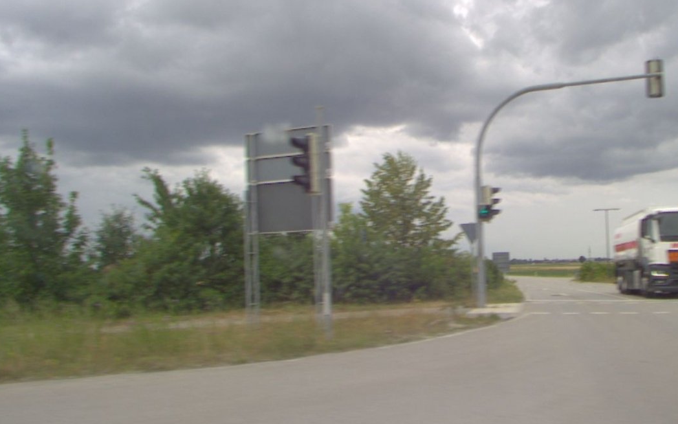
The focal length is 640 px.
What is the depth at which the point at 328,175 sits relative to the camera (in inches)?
506

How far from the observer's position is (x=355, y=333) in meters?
10.4

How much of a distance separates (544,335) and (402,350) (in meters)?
2.88

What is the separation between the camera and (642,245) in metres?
21.9

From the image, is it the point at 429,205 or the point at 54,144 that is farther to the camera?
the point at 429,205

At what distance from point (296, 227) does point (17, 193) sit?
400 inches

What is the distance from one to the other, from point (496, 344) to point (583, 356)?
173 centimetres

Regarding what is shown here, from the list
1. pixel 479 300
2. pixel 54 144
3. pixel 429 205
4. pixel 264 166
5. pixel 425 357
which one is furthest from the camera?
pixel 429 205

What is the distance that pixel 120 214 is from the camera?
21479 millimetres

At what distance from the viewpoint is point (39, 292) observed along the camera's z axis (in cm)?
1935

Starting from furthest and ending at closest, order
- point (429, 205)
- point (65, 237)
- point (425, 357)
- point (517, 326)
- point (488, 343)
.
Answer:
point (429, 205), point (65, 237), point (517, 326), point (488, 343), point (425, 357)

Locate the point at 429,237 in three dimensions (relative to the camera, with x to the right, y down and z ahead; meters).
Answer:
(3.41, 0.92, 23.61)

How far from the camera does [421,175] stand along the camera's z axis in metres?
24.5

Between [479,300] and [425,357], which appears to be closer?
[425,357]

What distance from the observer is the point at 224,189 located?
21.7 meters

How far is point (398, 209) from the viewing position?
2391 centimetres

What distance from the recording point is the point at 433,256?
23.6 m

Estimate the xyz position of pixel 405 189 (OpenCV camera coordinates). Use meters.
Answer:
(2.61, -0.84, 24.43)

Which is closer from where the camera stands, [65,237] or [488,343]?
[488,343]

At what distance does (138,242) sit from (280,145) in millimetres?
10016

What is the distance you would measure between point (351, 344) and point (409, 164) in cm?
1474

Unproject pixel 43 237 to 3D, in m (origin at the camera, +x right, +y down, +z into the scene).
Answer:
(-8.47, 0.77, 19.91)

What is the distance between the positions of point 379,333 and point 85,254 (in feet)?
41.7
